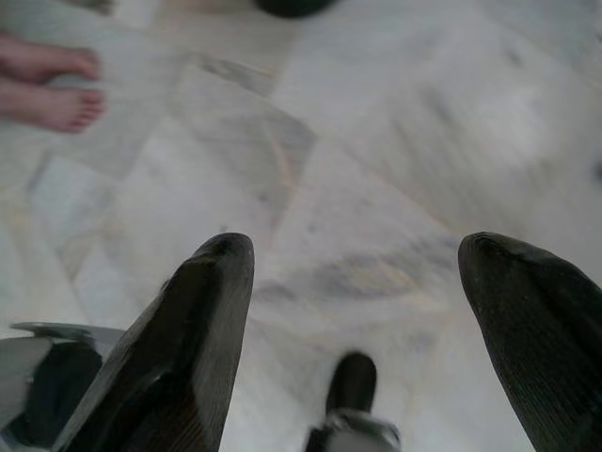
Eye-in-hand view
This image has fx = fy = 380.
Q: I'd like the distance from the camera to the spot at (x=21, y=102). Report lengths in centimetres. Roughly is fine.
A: Around 80 centimetres.
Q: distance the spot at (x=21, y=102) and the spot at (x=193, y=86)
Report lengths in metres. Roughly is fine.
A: Straight line: 0.36 metres.
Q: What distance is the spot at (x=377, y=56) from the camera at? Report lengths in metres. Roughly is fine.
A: The spot at (x=377, y=56) sits about 0.77 metres away.
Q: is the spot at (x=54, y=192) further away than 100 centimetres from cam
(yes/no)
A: no
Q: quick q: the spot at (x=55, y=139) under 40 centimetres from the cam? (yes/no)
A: no
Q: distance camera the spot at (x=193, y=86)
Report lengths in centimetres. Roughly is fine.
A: Roughly 79 centimetres from the viewpoint.
